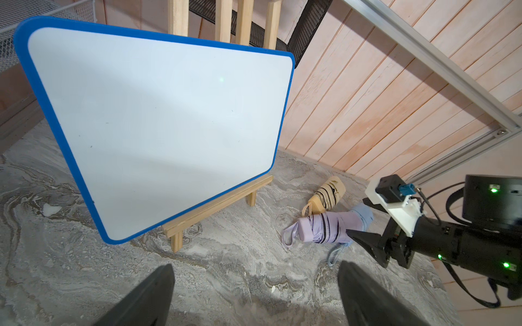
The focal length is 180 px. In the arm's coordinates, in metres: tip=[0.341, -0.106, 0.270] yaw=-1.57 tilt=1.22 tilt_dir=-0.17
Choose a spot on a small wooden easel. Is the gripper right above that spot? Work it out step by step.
Small wooden easel: at (173, 228)
Where the gripper would land: (185, 314)
Gap right in the image ≈ -0.048 m
Gap up in the image ≈ 0.080 m
Image right, in the arm's axes = (cos(yaw), sin(yaw)) = (cos(-1.57), sin(-1.57)) = (0.001, -1.000)
Image up, in the arm's axes = (-sin(yaw), cos(yaw)) = (1.000, 0.001)
Move = gap right × image right + gap up × image up = -0.048 × (0.001, -1.000) + 0.080 × (1.000, 0.001) = (0.080, 0.048) m
New position = tip + move = (0.341, -0.106) + (0.080, 0.048) = (0.421, -0.058) m
Length of the move = √(0.080² + 0.048²) = 0.093 m
Lined up (within 0.02 m)? 0.093 ≥ 0.02, so no
